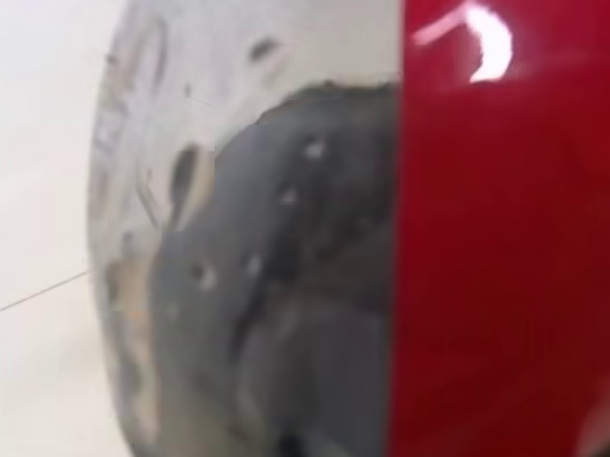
How much distance separates the camera from the dark drink @ column 308, row 383 (centimetres)?
Answer:
10.7
Let me know the depth of point column 552, row 190. [centimetres]
Answer:
10.7
How far is the red label strip @ column 547, row 185 from where the picture was taken (centimetres)?
Answer:
10.7
What's the camera's distance to point column 344, row 226 (centimetres)?
Answer:
11.4
does the camera sit more than 6 centimeters from point column 447, row 422
(yes/no)
Answer:
Yes.
